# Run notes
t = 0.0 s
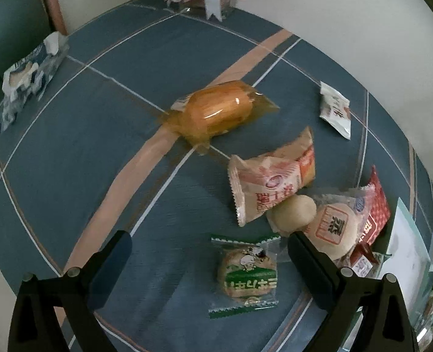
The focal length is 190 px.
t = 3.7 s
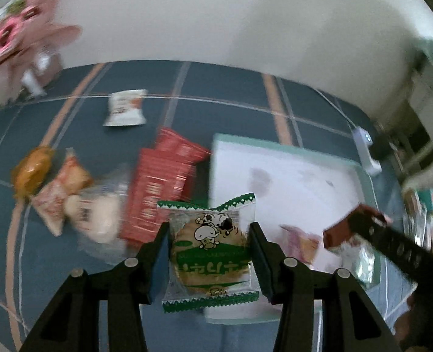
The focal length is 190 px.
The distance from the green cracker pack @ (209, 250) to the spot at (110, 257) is 5.9in.
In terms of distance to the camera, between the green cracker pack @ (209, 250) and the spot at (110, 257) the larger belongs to the spot at (110, 257).
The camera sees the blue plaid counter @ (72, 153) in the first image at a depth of 6.4in.
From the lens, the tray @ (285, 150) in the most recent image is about 10.7in away.
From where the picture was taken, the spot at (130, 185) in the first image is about 6.4in away.
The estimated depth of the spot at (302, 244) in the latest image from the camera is 7.4in.
